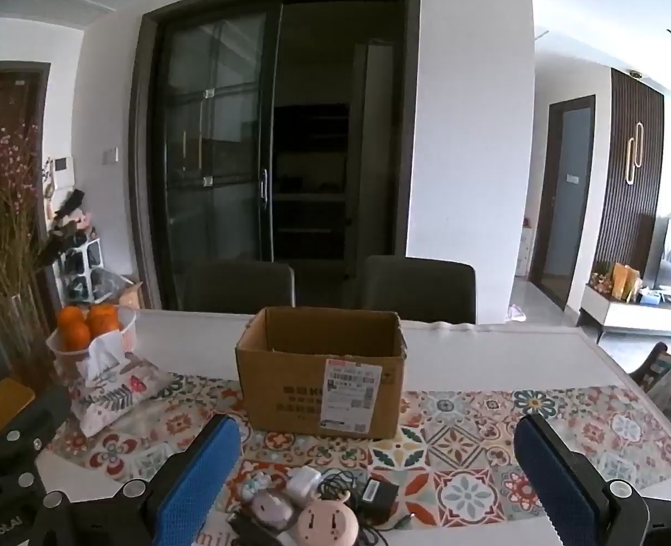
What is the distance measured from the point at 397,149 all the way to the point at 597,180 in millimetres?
1974

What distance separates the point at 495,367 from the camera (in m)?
0.66

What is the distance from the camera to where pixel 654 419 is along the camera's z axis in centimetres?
40.9

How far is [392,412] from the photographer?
1.463 ft

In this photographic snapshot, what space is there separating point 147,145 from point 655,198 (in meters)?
3.90

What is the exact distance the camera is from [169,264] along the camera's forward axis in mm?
1942

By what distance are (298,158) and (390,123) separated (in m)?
1.20

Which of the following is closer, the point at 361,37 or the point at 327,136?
the point at 361,37

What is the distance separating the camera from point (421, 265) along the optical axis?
1.04 m

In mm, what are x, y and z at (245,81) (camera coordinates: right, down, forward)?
(-510, -1044, 1586)

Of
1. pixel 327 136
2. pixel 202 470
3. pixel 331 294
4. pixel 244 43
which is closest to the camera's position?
pixel 202 470

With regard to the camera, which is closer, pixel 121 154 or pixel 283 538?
pixel 283 538

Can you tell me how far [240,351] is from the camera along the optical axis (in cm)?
44.4

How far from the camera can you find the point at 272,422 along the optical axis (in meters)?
0.48

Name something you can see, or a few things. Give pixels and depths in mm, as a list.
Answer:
- floral fabric tissue pouch (119,393): 497 mm
- grey oval case (270,508): 326 mm
- pale pink round case (326,529): 286 mm
- white plug adapter (302,479): 355 mm
- black power brick (380,497): 339 mm

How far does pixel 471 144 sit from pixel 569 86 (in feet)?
7.67

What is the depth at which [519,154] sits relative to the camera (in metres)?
1.45

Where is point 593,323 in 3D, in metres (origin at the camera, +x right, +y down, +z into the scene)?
(2.131, 0.353, 2.200)
